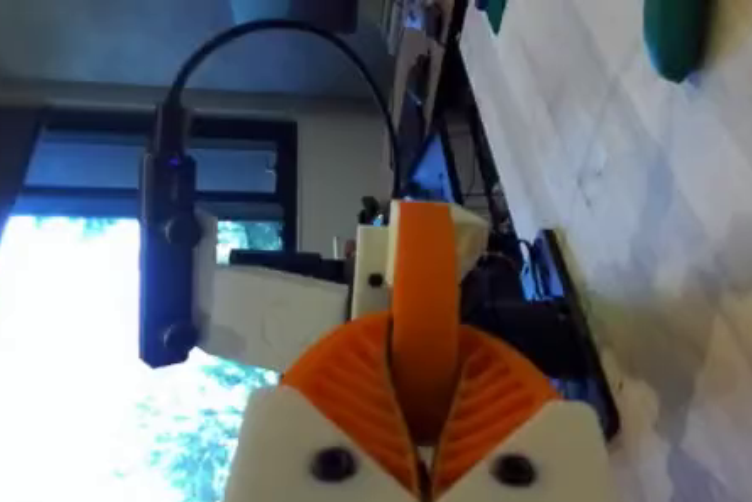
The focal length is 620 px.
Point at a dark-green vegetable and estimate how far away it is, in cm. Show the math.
Position in the image: (678, 34)
Edges: (644, 41), (707, 41)
Size in the image = 707 - 644 = 63 px
Physical size ≈ 3.3 cm
Distance from the camera = focal length · physical size / size in the image = 620 · 3.3 / 63 = 32.5 cm
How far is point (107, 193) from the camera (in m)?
3.05
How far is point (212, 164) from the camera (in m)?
3.21
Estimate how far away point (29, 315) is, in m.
2.62
